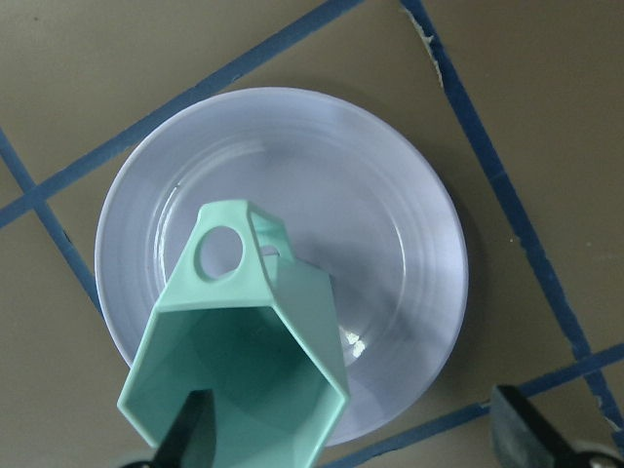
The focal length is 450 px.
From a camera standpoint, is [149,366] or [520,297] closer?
[149,366]

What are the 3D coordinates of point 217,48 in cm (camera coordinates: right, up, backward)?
(-5.2, 10.2, -24.5)

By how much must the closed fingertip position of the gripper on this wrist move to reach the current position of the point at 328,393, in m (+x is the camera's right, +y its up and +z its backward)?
(-0.007, -0.005, -0.020)

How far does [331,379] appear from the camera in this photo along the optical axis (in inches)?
6.09

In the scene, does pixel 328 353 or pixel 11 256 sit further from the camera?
pixel 11 256

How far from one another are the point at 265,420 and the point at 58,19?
0.797 ft

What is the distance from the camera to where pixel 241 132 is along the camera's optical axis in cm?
24.0

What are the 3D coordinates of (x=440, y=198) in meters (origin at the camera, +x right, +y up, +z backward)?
(0.063, 0.019, -0.226)

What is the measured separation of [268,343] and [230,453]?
0.080 m

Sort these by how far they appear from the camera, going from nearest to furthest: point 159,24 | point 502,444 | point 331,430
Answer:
point 502,444
point 331,430
point 159,24

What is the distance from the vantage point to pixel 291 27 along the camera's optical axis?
0.784 feet

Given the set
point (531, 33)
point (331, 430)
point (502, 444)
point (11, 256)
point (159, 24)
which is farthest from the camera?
point (11, 256)

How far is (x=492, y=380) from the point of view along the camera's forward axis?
10.40 inches

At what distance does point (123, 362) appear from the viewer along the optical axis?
291 millimetres

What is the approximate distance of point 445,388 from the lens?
269 mm

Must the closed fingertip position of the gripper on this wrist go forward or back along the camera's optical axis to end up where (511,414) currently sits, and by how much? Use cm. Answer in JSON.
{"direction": "back", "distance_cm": 3.1}

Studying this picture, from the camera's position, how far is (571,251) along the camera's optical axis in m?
0.245

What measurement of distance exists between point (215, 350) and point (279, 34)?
0.553 ft

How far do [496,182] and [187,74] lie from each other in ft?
0.585

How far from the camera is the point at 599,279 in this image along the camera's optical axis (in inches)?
9.67

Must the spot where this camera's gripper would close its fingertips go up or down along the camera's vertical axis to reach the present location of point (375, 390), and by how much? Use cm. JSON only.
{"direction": "down", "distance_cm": 3.1}

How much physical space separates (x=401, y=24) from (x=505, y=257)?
13.6 centimetres

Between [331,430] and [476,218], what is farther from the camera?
[476,218]

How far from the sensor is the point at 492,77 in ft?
0.760

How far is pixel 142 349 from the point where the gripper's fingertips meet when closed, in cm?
7.7

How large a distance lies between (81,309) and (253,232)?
0.179 meters

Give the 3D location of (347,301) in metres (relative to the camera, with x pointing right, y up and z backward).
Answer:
(0.019, -0.038, -0.261)
